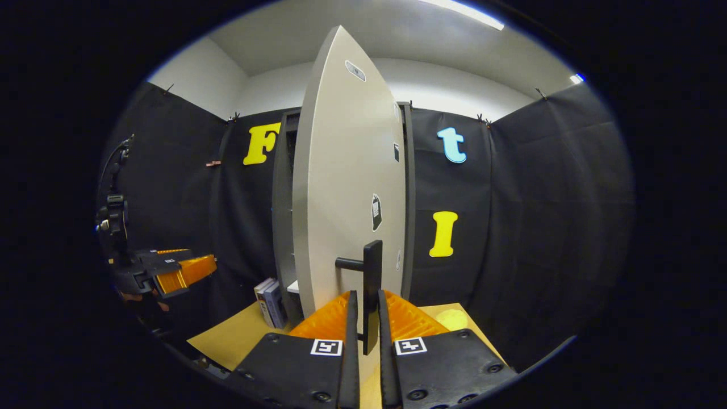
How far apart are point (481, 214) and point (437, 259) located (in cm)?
36.0

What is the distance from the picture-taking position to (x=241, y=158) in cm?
89.5

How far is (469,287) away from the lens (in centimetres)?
82.9

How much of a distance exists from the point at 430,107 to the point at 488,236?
2.946 feet

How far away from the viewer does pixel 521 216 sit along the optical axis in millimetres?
596

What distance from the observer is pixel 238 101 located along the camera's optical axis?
2.870ft

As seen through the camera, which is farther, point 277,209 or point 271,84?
point 271,84

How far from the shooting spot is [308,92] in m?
0.12

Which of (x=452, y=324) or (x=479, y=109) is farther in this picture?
(x=479, y=109)

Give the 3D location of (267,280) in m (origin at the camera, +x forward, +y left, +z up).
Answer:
(0.599, 0.392, -0.322)

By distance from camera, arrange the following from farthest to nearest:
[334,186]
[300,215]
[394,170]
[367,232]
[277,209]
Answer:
[277,209] > [394,170] > [367,232] > [334,186] > [300,215]

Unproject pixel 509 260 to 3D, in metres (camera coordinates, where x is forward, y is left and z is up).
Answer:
(0.631, -0.680, -0.276)

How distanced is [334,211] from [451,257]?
2.933 feet

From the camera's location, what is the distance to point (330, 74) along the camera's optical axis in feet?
0.40

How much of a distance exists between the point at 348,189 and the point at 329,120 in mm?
69

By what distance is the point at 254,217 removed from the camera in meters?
0.91

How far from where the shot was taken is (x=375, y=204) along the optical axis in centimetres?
21.2

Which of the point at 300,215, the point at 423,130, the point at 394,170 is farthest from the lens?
the point at 423,130

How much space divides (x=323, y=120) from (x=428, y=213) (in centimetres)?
80.5

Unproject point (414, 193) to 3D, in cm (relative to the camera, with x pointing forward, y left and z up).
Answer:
(36.2, -10.1, 3.5)

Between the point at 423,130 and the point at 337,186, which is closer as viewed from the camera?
the point at 337,186

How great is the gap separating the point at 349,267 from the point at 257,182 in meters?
1.01

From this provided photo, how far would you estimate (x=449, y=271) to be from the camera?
844 millimetres
